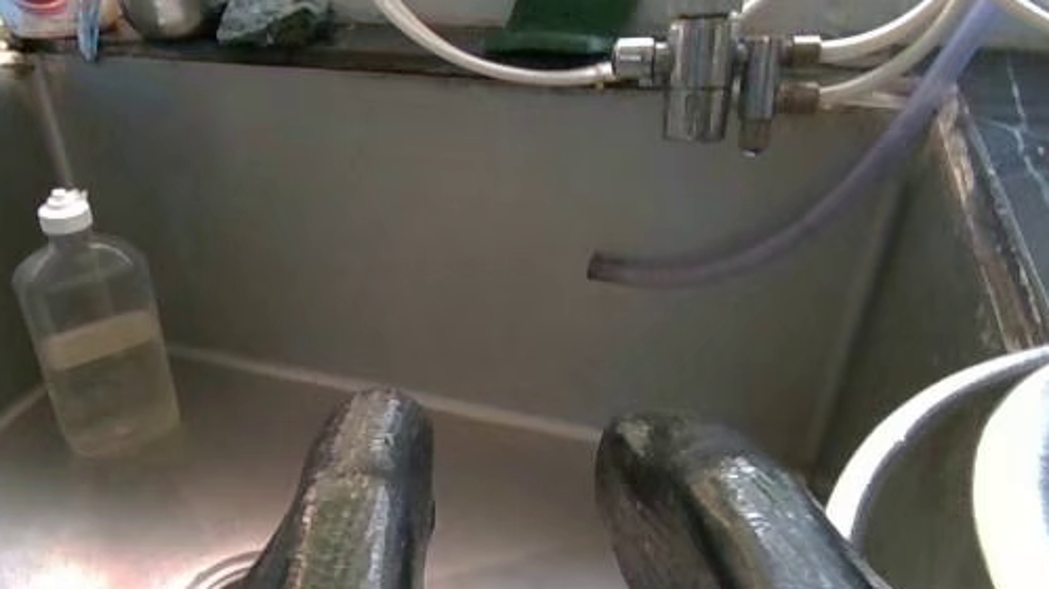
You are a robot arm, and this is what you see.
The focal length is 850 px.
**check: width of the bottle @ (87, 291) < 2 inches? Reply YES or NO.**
NO

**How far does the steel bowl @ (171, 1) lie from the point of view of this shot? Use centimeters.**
48.2

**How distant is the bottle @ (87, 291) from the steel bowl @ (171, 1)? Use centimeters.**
17.2

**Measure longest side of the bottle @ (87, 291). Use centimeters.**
16.5

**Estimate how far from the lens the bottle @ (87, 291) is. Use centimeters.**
49.1

